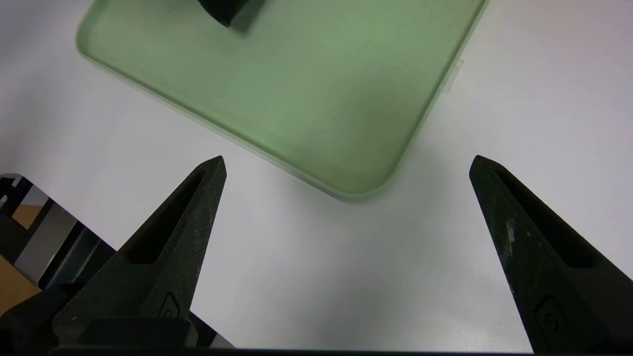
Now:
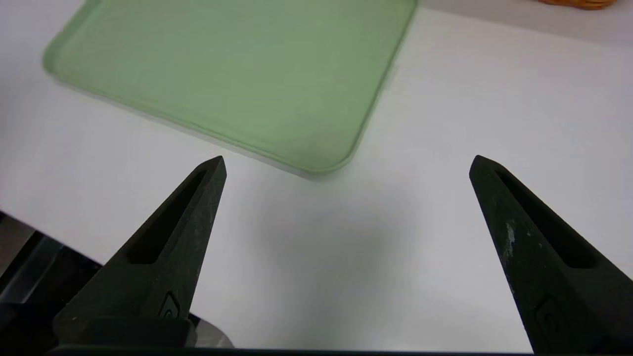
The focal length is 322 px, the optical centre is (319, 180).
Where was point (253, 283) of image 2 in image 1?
[276, 307]
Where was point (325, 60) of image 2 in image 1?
[372, 53]
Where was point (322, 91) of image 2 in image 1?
[365, 94]
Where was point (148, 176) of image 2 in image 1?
[176, 179]
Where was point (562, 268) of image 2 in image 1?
on the gripper
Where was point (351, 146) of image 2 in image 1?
[394, 165]
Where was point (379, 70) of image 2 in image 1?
[437, 69]
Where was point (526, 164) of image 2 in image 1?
[614, 211]
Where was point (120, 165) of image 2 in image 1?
[151, 164]
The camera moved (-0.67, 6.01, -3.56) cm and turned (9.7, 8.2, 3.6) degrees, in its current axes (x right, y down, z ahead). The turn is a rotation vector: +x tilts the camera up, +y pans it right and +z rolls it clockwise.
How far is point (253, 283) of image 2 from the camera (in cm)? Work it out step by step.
Same point in image 1: (276, 307)
Lens distortion: small
With the camera's turn undone = (276, 307) rotated by (-9.7, -8.2, -3.6) degrees = (233, 385)
Parallax in y = 385 − 283 = 102 px
Pixels from centre = 385 − 180 = 205 px
Depth = (focal length × move down − pixels from centre × move ahead) ÷ parallax = (322 × 6.01 − 205 × (-3.56)) ÷ 102 = (1935.22 − (-729.8)) ÷ 102 = 2665.02 ÷ 102 = 26.1 cm
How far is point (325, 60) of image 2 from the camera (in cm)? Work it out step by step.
Same point in image 1: (372, 53)
Lens distortion: small
With the camera's turn undone = (372, 53) rotated by (-9.7, -8.2, -3.6) degrees = (318, 112)
Parallax in y = 112 − 60 = 52 px
Pixels from centre = 112 − 180 = -68 px
Depth = (focal length × move down − pixels from centre × move ahead) ÷ parallax = (322 × 6.01 − (-68) × (-3.56)) ÷ 52 = (1935.22 − 242.08) ÷ 52 = 1693.14 ÷ 52 = 32.6 cm
